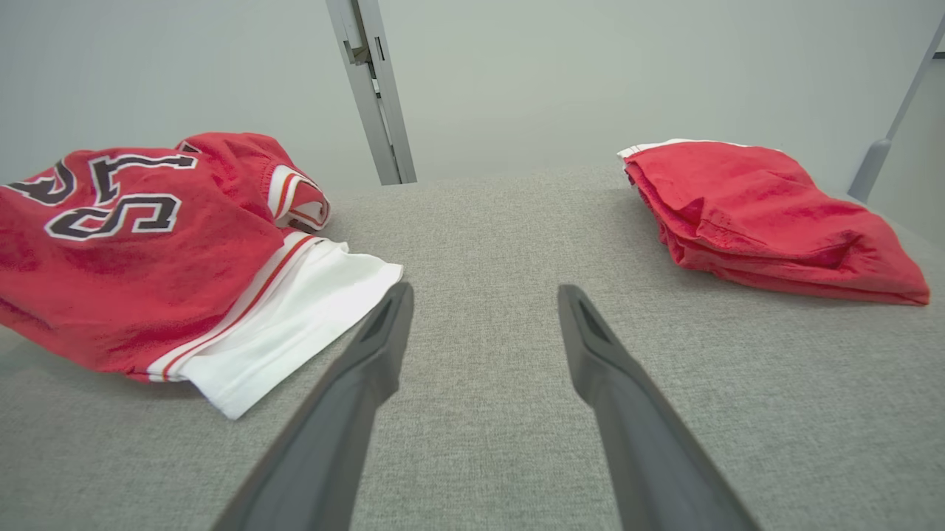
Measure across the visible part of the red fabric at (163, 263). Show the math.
Actual size ≈ 12.6 cm
Opposite edges: (148, 148), (175, 346)
Size in pixels = √((175 − 148)² + (346 − 148)²) = 200 px
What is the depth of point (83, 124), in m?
0.671
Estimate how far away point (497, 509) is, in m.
0.149
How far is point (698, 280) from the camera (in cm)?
23.6
